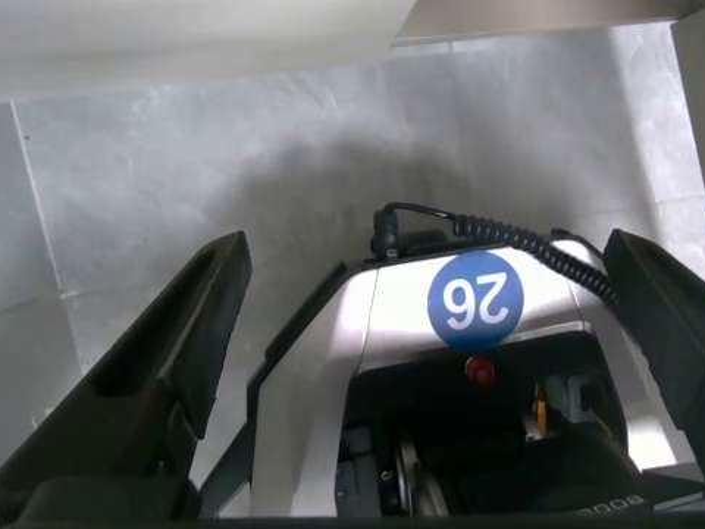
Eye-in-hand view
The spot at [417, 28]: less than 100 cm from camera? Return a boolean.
true
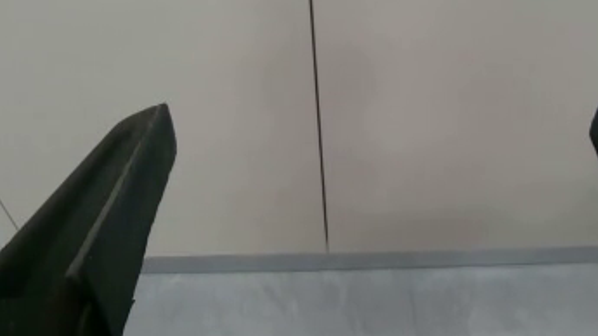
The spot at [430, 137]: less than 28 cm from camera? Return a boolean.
false
